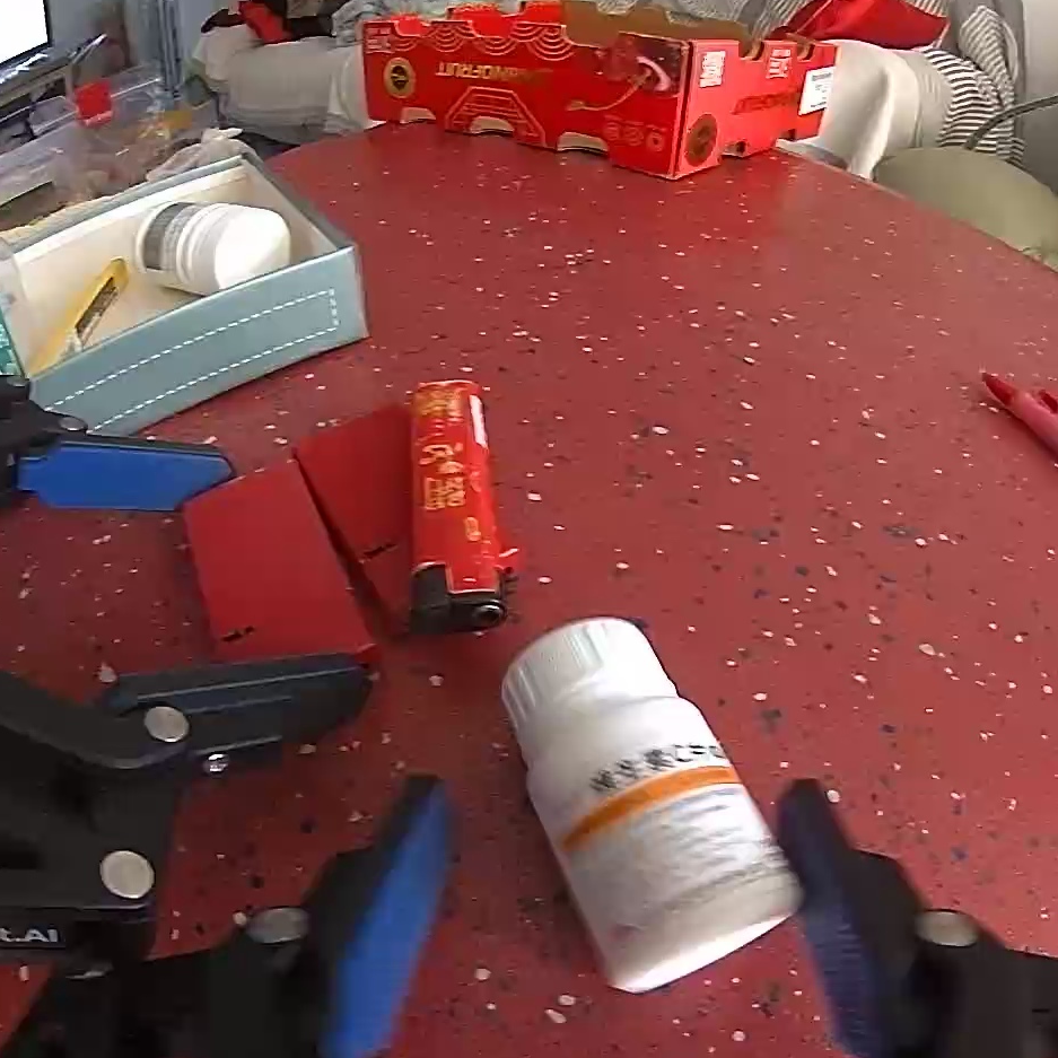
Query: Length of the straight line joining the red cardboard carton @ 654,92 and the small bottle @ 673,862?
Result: Straight line: 39.5 centimeters.
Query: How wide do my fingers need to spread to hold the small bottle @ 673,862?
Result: I'd put it at 3.1 centimeters.
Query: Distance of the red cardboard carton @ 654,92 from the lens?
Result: Looks like 31.3 centimeters.
